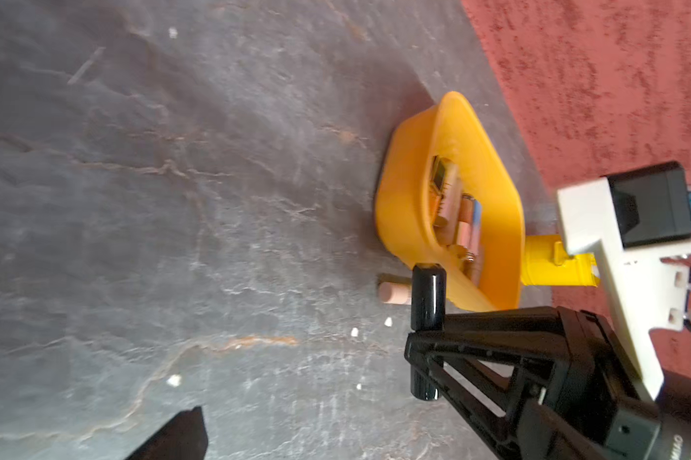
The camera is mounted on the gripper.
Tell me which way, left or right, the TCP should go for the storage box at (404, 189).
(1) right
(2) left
(1)

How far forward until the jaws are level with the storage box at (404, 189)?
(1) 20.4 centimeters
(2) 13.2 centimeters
(1)

